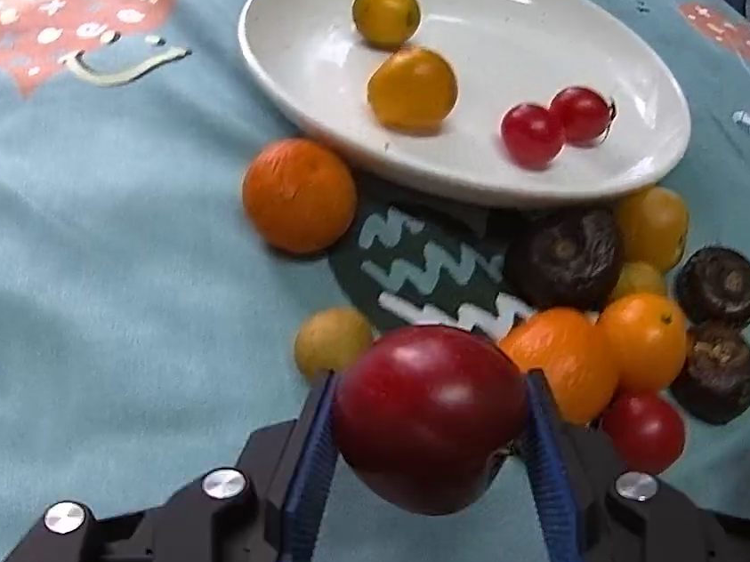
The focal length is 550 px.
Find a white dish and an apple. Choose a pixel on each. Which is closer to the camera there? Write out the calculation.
White dish: at (519, 36), depth ≈ 35.5 cm
Apple: at (430, 410), depth ≈ 9.4 cm
Depths: 9.4 < 35.5
Answer: apple
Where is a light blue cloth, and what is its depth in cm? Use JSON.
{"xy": [35, 301], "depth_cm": 16.6}
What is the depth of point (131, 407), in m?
0.154
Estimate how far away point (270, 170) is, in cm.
19.2
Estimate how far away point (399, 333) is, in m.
0.105
